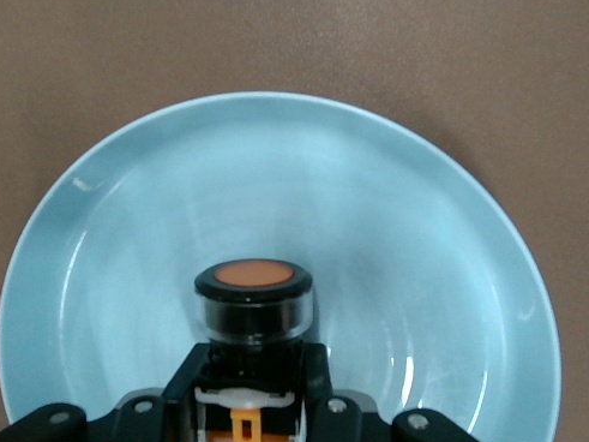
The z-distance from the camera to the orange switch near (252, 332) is 12.7 cm.
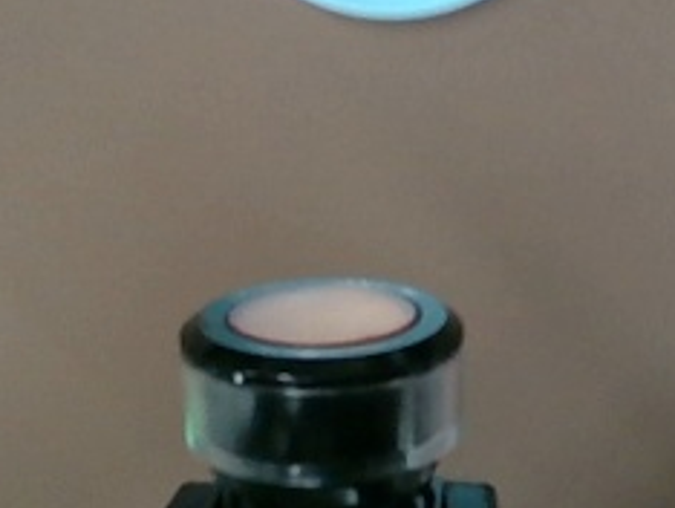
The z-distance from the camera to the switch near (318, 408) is 12.9 cm.
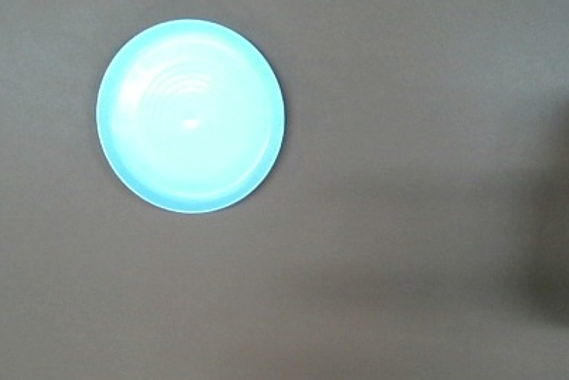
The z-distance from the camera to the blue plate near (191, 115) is 56.1 cm.
